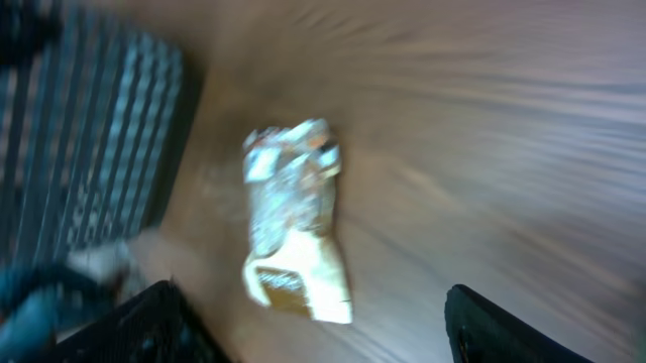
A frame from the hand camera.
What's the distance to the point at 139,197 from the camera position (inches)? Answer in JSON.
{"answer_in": 21.6}

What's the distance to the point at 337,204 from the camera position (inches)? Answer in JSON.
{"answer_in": 14.6}

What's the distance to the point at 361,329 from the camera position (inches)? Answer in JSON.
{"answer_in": 13.6}

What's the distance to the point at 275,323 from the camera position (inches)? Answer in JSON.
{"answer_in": 16.7}

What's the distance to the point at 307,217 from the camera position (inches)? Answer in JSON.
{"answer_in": 14.0}

